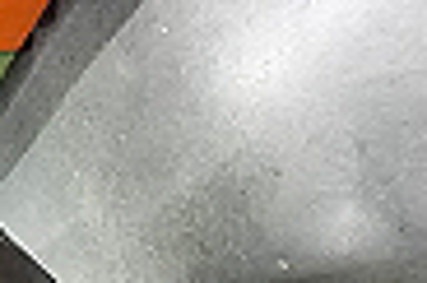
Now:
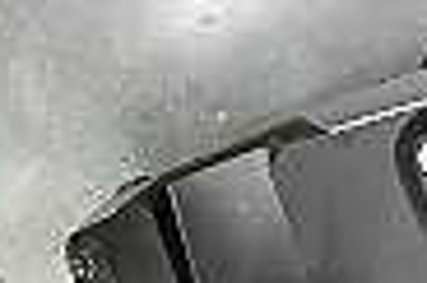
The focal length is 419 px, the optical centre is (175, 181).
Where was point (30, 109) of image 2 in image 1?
[87, 216]
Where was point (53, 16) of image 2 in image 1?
[118, 137]
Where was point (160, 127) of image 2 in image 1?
[217, 260]
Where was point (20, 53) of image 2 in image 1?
[83, 163]
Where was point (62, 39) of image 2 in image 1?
[126, 160]
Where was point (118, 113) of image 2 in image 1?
[174, 239]
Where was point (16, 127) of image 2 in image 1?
[71, 229]
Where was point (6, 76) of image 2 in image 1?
[68, 181]
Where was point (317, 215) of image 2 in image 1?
out of view
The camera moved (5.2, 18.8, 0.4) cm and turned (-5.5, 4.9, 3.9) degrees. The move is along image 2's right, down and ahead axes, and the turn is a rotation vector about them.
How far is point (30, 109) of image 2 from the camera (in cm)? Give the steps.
In image 1: (87, 216)
Lens distortion: small
With the camera's turn undone = (87, 216) rotated by (5.5, -4.9, -3.9) degrees = (51, 183)
Shift in y = 183 − 109 = 74 px
Pixels from centre = 183 − 181 = 2 px
Depth = (focal length × move down − pixels from centre × move ahead) ÷ shift = (419 × 18.8 − 2 × 0.4) ÷ 74 = (7877.2 − 0.8) ÷ 74 = 7876.4 ÷ 74 = 106.4 cm
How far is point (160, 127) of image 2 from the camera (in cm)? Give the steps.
In image 1: (217, 260)
Lens distortion: small
With the camera's turn undone = (217, 260) rotated by (5.5, -4.9, -3.9) degrees = (185, 217)
Shift in y = 217 − 127 = 90 px
Pixels from centre = 217 − 181 = 36 px
Depth = (focal length × move down − pixels from centre × move ahead) ÷ shift = (419 × 18.8 − 36 × 0.4) ÷ 90 = (7877.2 − 14.4) ÷ 90 = 7862.8 ÷ 90 = 87.4 cm
